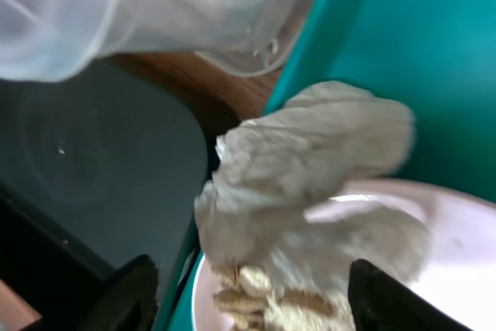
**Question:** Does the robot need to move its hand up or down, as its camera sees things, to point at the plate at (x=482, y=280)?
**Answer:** Down.

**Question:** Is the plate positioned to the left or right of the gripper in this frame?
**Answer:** Right.

